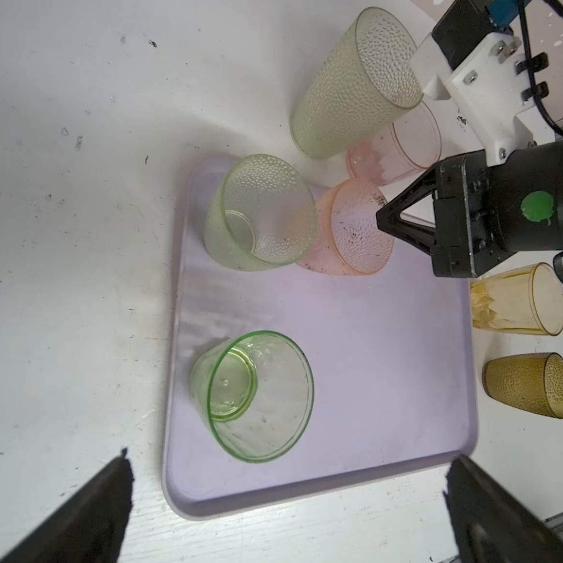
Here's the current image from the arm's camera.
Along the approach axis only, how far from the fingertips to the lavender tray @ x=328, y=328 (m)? Approx. 0.215 m.
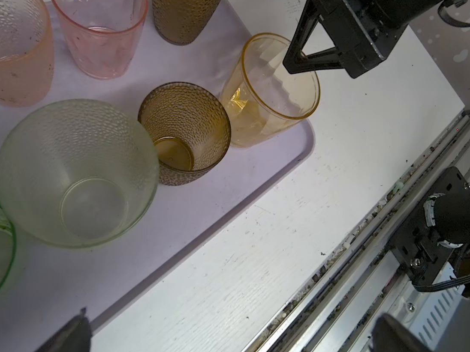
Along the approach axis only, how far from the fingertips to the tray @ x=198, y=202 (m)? Approx. 0.185 m.
